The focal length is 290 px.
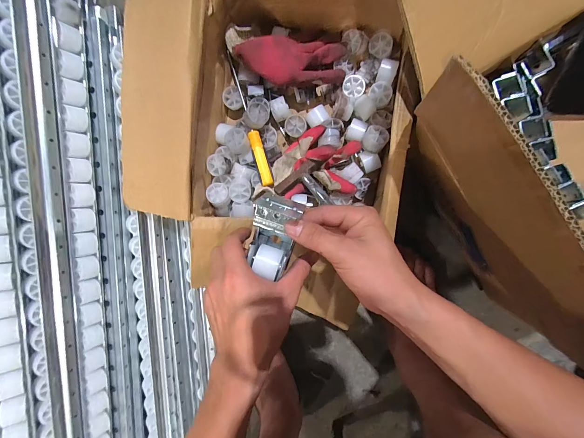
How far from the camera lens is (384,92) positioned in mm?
455

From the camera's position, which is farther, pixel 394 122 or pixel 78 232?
pixel 78 232

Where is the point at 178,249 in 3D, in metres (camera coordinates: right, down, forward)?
(-0.195, 0.053, 0.496)

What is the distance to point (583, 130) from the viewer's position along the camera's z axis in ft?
1.310

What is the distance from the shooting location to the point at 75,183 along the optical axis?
1.363 ft

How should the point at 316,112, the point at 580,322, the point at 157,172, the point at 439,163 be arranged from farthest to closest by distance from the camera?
the point at 316,112 > the point at 157,172 > the point at 439,163 > the point at 580,322

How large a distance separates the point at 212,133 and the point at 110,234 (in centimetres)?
22.4

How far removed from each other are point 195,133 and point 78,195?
0.638ft

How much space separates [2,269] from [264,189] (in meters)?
0.347

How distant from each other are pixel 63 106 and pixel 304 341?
523 millimetres

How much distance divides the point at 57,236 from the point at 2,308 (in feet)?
0.340

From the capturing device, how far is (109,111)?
1.446ft

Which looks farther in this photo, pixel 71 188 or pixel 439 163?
pixel 71 188

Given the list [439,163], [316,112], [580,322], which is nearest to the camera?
[580,322]

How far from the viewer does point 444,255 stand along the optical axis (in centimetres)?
49.1

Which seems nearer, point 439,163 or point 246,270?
point 246,270

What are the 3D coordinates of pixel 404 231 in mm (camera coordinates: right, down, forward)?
(183, 21, 470)

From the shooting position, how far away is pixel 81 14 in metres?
0.418

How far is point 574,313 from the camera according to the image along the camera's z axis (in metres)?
0.248

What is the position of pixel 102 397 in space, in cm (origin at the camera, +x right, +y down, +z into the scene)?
(-30.2, 28.4, 46.2)

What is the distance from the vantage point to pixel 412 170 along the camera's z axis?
45.9 centimetres

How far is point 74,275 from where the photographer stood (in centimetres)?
42.0

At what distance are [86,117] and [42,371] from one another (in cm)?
36.4
